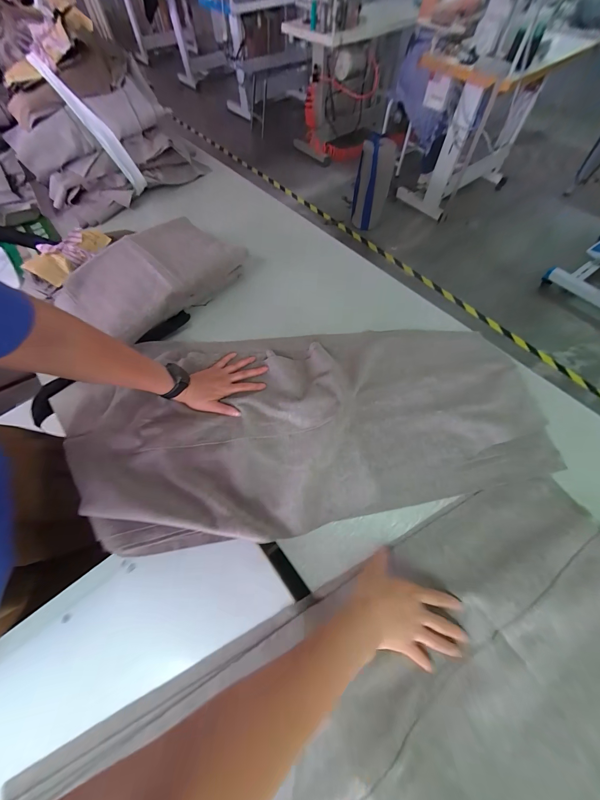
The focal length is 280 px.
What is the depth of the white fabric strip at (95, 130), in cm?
74.8
